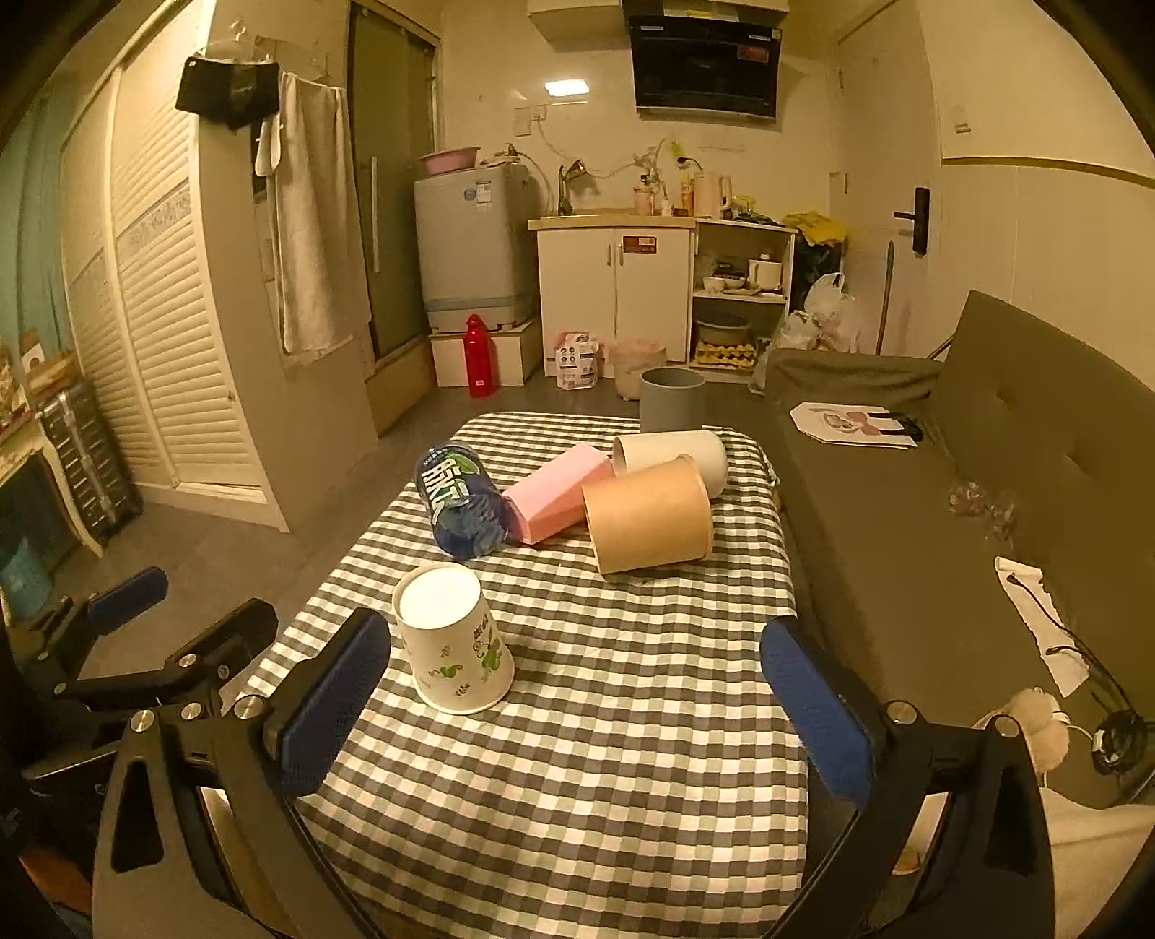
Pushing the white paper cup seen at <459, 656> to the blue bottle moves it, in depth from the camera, farther
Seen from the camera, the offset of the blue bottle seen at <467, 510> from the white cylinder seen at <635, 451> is 13.9 cm left, 5.0 cm down and 4.8 cm back.
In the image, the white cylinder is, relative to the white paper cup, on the right.
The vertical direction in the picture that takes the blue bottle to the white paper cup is down.
